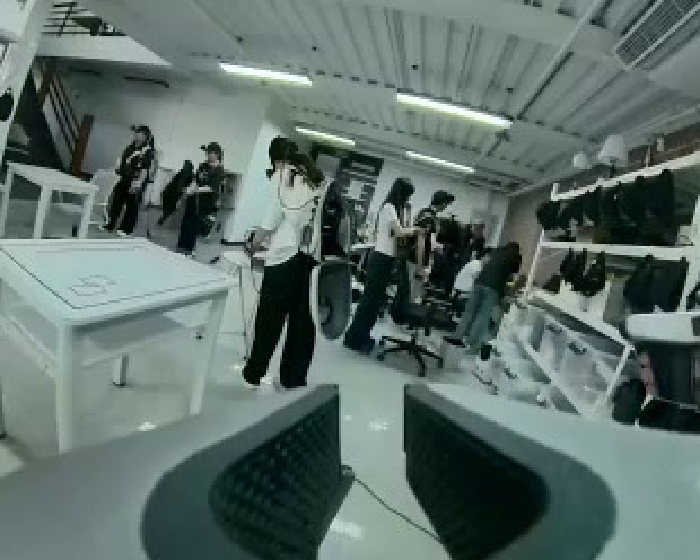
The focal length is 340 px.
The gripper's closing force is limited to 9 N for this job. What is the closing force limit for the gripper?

9 N

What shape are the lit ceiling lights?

They are long, narrow strips.

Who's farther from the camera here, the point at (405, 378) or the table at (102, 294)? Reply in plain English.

The point at (405, 378) is further away.

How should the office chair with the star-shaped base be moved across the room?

Roll it slowly on its base and steer it clear of the people standing nearby.

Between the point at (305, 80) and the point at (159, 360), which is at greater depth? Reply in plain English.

The point at (305, 80), it's more distant.

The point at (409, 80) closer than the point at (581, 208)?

No.

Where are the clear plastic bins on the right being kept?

They are on the lower part of the white shelving unit, below the dark items.

